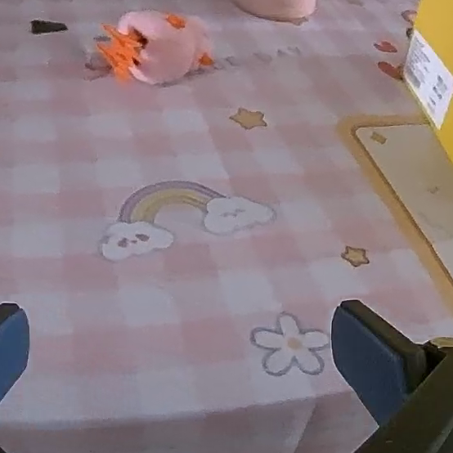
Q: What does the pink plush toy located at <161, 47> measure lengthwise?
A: about 8.9 centimeters
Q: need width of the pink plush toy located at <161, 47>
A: about 5.5 centimeters
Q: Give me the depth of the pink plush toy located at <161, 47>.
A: about 43.7 centimeters
